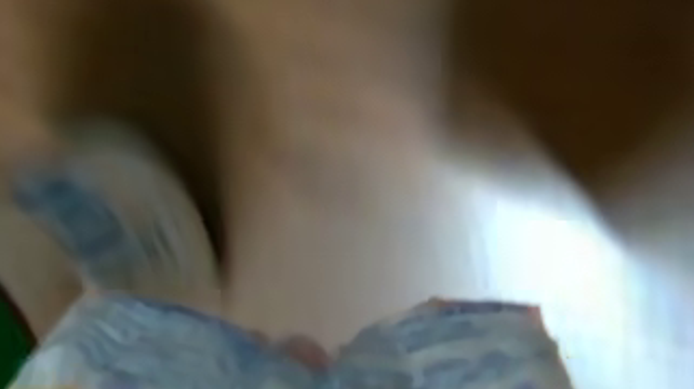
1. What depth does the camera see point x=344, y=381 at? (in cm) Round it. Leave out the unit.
8
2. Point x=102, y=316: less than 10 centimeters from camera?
yes
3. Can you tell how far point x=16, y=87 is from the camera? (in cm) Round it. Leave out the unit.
21
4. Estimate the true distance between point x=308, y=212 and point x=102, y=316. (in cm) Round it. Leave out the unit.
9
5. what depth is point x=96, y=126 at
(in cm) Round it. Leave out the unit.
20
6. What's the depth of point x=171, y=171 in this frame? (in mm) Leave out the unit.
187
